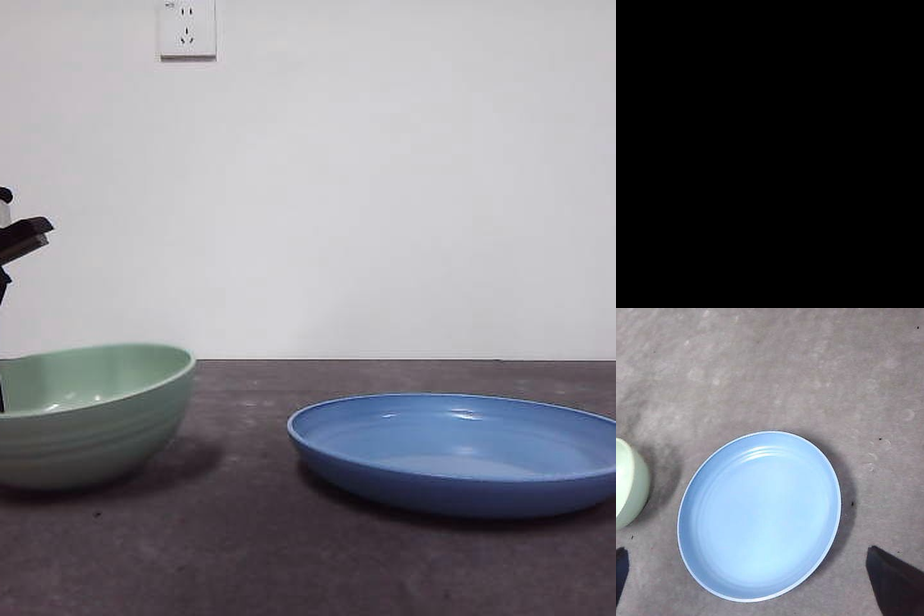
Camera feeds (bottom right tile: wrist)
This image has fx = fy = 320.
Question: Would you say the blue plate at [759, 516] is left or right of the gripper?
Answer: right

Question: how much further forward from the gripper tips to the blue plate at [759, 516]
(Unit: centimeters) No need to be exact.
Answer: approximately 23 cm

